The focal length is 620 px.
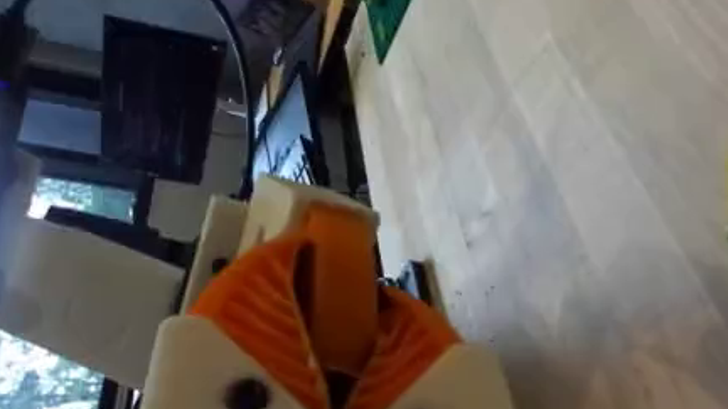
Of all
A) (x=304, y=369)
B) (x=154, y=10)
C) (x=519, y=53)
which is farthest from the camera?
(x=154, y=10)

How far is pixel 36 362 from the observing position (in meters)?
2.791

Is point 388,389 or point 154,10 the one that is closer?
point 388,389

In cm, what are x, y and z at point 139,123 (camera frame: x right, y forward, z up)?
(-72.1, 195.0, 25.9)

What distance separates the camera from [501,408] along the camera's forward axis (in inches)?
5.68

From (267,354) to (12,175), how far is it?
0.629 feet

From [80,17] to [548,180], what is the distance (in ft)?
9.764

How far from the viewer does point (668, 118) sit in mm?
279

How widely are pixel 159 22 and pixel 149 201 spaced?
84.5 centimetres

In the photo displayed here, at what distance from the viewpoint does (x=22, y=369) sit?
2762mm

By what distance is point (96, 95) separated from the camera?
300.3 cm

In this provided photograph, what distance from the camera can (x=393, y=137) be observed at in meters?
0.600

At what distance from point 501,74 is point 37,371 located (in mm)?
2994

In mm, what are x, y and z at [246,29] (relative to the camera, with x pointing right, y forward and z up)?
(-315, 1656, 469)

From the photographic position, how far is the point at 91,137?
3040mm

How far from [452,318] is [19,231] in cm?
27.5

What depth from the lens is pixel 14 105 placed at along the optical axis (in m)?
0.272

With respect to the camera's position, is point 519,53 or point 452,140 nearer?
point 519,53

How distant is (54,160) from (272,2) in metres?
2.072

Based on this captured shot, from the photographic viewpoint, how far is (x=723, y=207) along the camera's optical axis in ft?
0.802

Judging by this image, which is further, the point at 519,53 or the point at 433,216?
the point at 433,216

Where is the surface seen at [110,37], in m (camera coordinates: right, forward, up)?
(-0.723, 1.739, 0.476)

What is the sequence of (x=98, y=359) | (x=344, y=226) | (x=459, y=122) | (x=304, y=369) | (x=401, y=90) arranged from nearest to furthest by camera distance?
1. (x=304, y=369)
2. (x=344, y=226)
3. (x=98, y=359)
4. (x=459, y=122)
5. (x=401, y=90)
